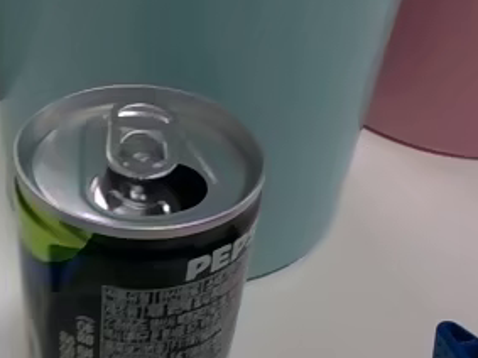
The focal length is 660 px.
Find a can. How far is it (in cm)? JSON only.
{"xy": [135, 237], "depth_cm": 11.9}
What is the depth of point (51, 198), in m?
0.123
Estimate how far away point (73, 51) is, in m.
0.195
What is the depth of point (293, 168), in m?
0.226
